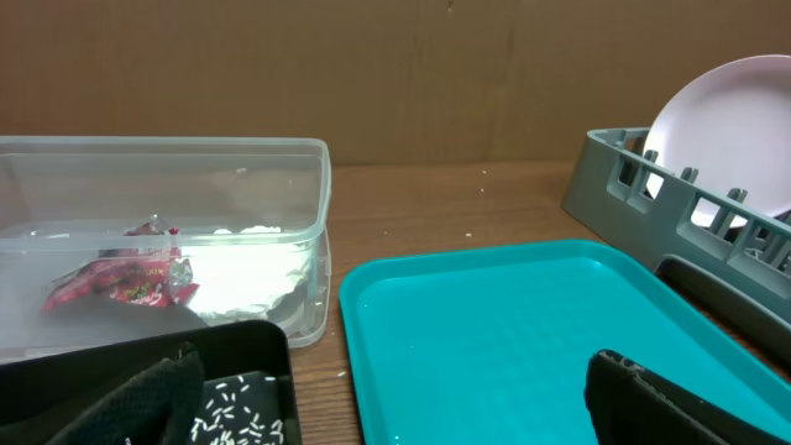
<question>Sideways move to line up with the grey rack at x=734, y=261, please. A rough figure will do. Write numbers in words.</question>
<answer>Twelve inches to the right</answer>
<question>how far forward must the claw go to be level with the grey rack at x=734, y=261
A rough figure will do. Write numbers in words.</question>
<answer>Nine inches</answer>
